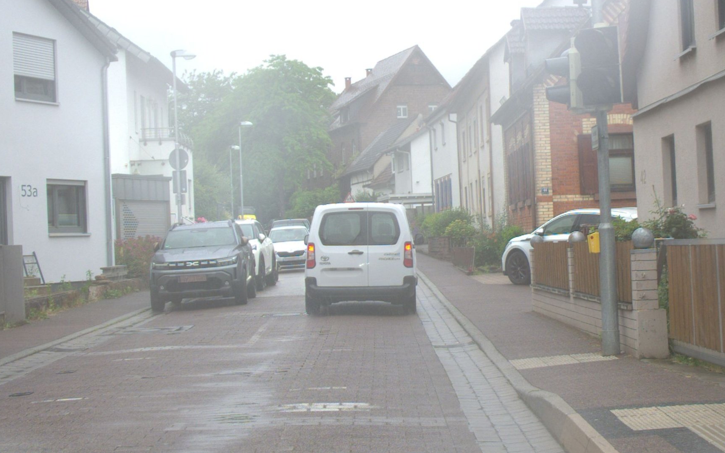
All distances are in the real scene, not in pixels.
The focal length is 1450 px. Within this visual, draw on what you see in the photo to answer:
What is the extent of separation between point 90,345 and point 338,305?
15.4 ft

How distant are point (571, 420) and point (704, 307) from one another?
132 inches

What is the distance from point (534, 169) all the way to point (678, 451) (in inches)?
1303

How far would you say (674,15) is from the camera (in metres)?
19.8

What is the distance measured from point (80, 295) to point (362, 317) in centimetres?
714

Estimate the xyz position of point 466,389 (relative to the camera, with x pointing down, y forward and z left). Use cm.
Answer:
(142, 1274, -92)

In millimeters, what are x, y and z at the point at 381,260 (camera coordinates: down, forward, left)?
(521, 22262, -290)

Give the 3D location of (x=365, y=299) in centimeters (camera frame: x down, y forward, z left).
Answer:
(115, 2293, -5)

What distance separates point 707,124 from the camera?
17.8m

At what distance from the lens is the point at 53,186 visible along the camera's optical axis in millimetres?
31435

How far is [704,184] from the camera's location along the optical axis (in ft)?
59.3

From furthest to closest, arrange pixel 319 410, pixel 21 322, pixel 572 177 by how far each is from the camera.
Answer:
pixel 572 177 > pixel 21 322 > pixel 319 410

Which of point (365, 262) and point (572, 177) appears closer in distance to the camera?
point (365, 262)

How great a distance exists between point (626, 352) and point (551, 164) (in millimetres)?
23540

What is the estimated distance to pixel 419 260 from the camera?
22324mm

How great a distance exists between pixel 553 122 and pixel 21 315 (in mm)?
17372

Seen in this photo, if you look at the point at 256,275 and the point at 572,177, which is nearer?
the point at 256,275

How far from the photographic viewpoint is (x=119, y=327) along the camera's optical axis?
2313 cm

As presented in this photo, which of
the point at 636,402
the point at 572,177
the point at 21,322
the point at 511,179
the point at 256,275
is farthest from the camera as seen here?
the point at 511,179

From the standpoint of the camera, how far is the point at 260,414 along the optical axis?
1137 centimetres

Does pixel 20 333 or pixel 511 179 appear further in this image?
pixel 511 179

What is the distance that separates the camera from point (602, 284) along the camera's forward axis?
1595cm

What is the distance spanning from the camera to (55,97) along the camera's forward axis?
31894 millimetres
